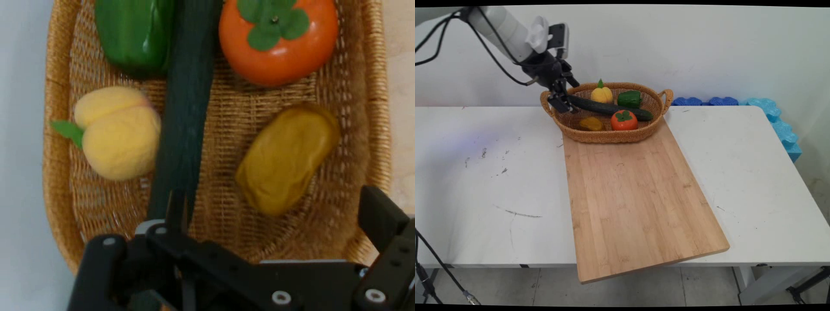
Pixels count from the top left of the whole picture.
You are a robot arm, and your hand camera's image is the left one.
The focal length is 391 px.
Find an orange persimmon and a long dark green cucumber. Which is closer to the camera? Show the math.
Orange persimmon: at (279, 39), depth ≈ 27.9 cm
Long dark green cucumber: at (185, 123), depth ≈ 31.2 cm
Compare the depths: 27.9 < 31.2
Answer: orange persimmon
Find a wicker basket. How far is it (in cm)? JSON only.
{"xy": [61, 214], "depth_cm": 32.8}
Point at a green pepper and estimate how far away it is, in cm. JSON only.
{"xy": [133, 33], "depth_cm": 32.8}
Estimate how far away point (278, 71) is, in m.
0.289
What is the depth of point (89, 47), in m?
0.369
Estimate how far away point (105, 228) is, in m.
0.348
